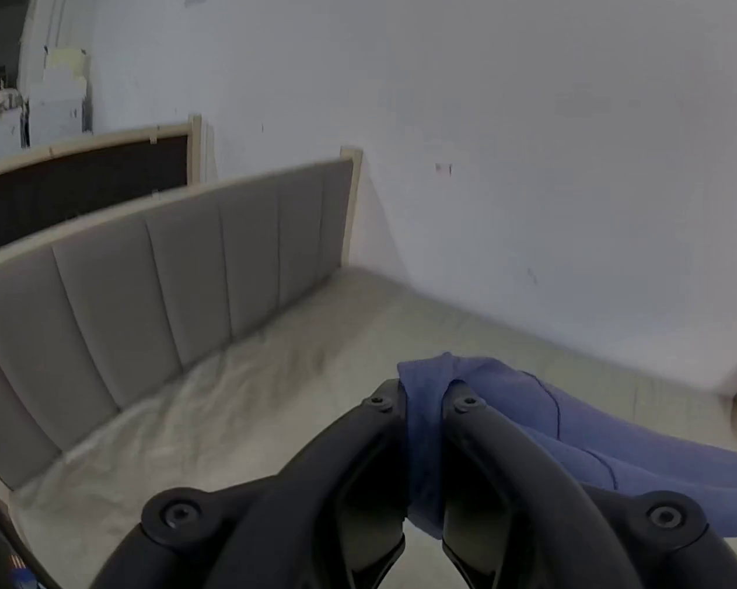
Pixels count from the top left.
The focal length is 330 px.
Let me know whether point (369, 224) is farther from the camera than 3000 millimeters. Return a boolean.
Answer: False
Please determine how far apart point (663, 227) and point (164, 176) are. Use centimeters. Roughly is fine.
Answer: Roughly 180 centimeters.
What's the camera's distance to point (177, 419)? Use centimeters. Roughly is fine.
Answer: 54 centimeters or so.
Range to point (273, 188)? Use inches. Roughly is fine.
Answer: Maybe 27 inches.
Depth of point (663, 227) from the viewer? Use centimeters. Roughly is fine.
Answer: 60 centimeters from the camera.
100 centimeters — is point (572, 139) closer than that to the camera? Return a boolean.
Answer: True
